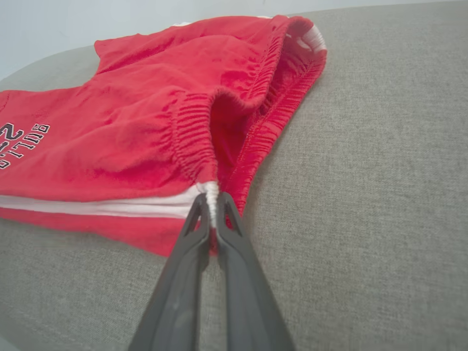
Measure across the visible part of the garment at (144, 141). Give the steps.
Actual size ≈ 29.2 cm
Edges: (0, 217), (325, 47)
Apparent size = √((325 - 0)² + (217 - 47)²) = 367 px
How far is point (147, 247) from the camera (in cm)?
14.2
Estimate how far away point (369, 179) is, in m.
0.13
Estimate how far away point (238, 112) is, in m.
0.16
